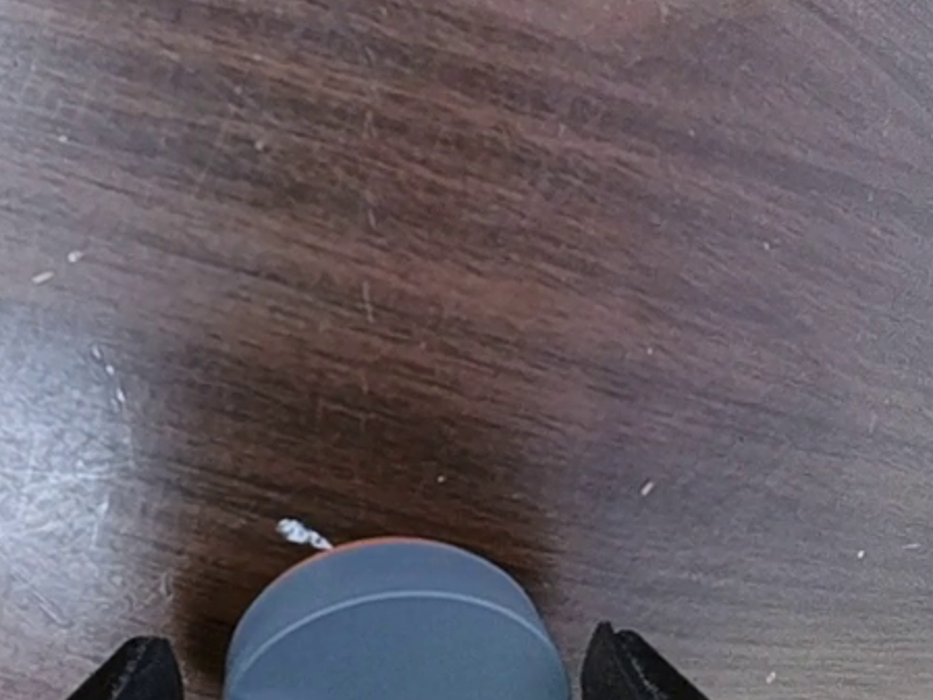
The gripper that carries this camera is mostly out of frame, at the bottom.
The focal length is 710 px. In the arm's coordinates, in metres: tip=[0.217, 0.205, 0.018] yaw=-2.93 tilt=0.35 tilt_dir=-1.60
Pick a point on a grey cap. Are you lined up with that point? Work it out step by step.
Grey cap: pixel (393, 678)
Going straight down, the gripper lands at: (383, 675)
Gap right in the image ≈ 0.001 m
Gap up in the image ≈ 0.004 m
Image right, in the arm's axes = (cos(yaw), sin(yaw)) = (cos(-2.93), sin(-2.93)) = (-0.978, -0.210)
Image up, in the arm's axes = (-sin(yaw), cos(yaw)) = (0.210, -0.978)
Move = gap right × image right + gap up × image up = 0.001 × (-0.978, -0.210) + 0.004 × (0.210, -0.978) = (0.000, -0.004) m
Goal = tip + move = (0.217, 0.205) + (0.000, -0.004) = (0.217, 0.201) m
Distance to move = √(0.000² + (-0.004)²) = 0.004 m
Lined up (within 0.02 m)? 0.004 < 0.02, so yes
